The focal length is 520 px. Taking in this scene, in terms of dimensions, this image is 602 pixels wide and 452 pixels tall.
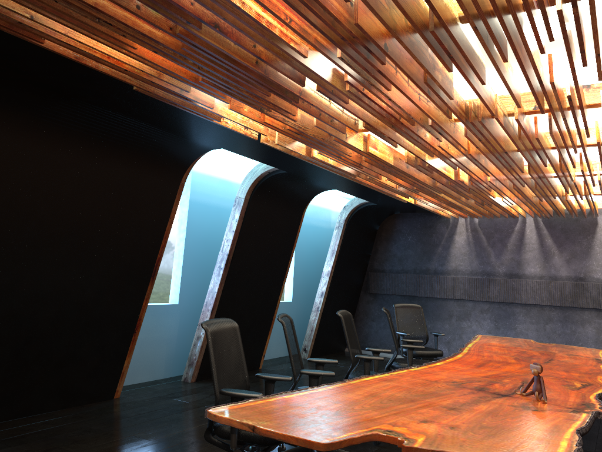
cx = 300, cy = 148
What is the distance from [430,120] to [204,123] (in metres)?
2.26

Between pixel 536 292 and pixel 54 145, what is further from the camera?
pixel 536 292

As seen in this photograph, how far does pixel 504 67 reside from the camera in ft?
11.2

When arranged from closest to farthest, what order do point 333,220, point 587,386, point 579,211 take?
point 587,386
point 579,211
point 333,220

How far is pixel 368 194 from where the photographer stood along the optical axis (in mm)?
9090

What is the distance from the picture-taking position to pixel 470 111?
4.37m

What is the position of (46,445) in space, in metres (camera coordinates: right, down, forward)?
(-2.25, 2.63, 4.56)

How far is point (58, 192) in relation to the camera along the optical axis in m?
5.21

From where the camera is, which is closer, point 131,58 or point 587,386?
point 131,58

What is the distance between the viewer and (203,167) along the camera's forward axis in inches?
343

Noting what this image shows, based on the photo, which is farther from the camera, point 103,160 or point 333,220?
point 333,220

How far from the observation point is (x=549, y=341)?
9.50 metres

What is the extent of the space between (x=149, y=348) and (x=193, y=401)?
1370 millimetres

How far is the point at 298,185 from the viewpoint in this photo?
830 cm

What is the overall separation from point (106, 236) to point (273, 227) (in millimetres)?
3140

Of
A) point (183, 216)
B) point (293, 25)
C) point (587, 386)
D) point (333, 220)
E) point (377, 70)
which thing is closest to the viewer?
point (293, 25)

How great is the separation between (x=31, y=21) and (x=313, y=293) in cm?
948

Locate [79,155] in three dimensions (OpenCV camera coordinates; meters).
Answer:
(-2.28, 0.07, 5.32)

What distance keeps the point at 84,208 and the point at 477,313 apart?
796 centimetres

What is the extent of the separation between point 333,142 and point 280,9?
2.80 m

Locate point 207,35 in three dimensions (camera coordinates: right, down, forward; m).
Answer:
(-0.56, -0.68, 3.09)

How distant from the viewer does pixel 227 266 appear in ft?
25.0

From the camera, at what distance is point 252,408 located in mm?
2985
